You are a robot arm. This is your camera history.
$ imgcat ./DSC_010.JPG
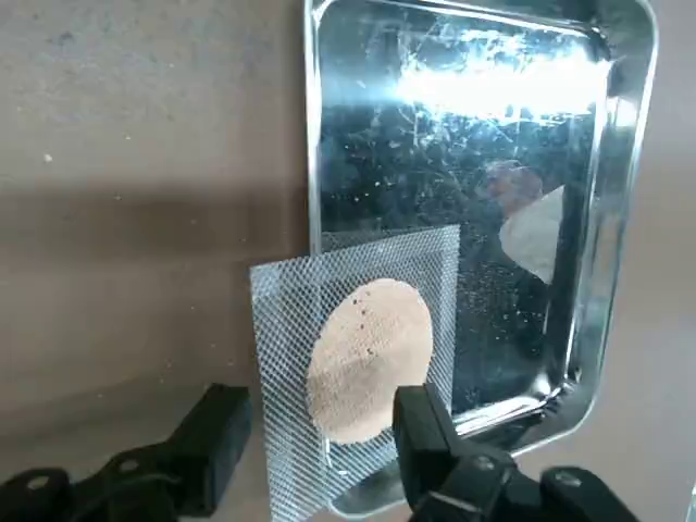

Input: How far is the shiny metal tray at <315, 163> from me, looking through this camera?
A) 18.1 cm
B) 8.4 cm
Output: A
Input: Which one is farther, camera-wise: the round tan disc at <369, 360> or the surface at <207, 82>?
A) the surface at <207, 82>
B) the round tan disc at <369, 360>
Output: B
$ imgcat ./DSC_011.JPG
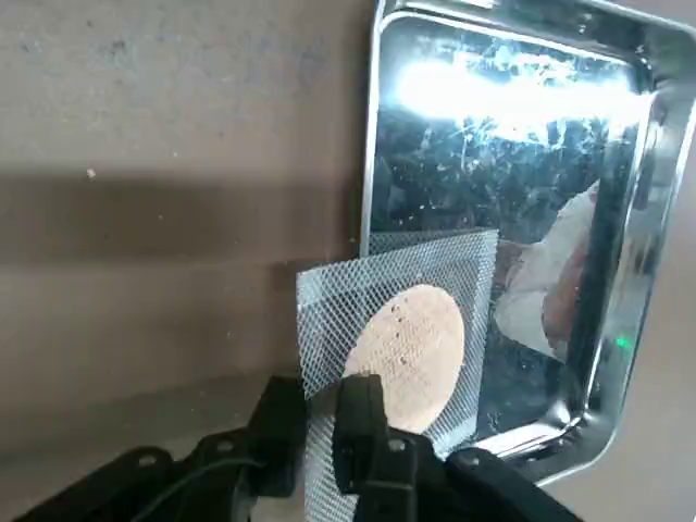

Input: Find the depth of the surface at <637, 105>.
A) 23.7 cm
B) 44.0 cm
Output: A
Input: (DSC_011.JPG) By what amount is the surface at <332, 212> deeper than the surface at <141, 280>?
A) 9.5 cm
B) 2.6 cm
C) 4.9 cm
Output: B
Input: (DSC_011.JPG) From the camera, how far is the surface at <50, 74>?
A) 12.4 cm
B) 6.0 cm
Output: A
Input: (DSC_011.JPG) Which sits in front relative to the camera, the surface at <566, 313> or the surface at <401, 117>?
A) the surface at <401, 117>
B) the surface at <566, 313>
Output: A
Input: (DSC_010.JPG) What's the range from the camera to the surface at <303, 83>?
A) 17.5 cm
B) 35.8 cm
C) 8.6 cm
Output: A
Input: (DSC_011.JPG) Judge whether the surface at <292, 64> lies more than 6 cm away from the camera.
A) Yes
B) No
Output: A
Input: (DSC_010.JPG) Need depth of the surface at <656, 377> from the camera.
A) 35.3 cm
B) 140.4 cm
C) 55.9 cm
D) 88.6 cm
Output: A
